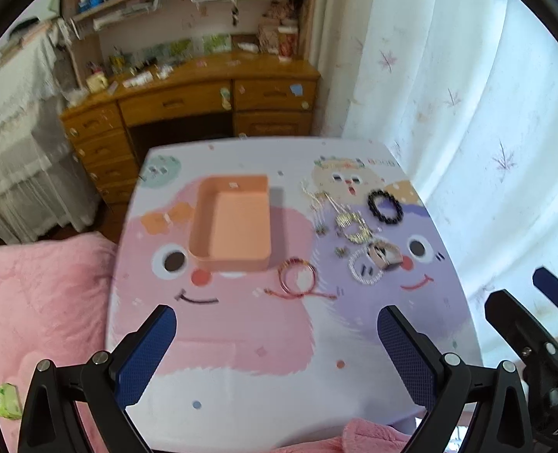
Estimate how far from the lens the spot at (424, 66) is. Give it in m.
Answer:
Approx. 0.377 metres.
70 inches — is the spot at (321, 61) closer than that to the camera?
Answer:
Yep.
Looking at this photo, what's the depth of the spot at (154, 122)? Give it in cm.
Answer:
Approx. 100.6 centimetres.
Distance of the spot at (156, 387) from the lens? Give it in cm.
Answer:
Approx. 25.2 centimetres.
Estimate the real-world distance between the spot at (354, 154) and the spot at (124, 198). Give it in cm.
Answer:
Approx. 122.5 centimetres.
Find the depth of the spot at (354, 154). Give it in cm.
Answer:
Approx. 58.7 centimetres.
